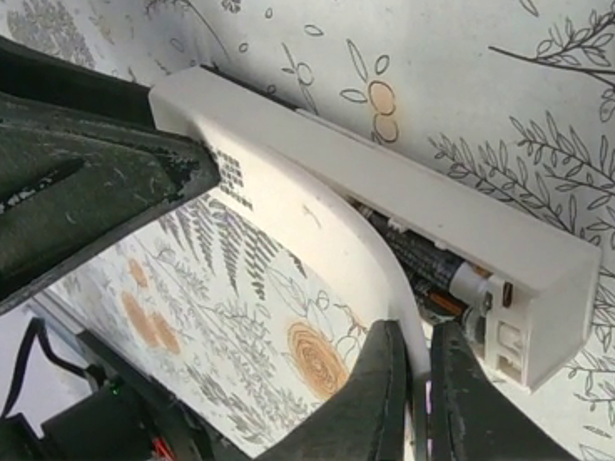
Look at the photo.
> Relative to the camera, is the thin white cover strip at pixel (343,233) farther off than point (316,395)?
No
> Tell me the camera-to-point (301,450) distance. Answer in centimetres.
8.3
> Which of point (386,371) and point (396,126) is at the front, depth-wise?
point (386,371)
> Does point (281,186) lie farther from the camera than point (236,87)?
No
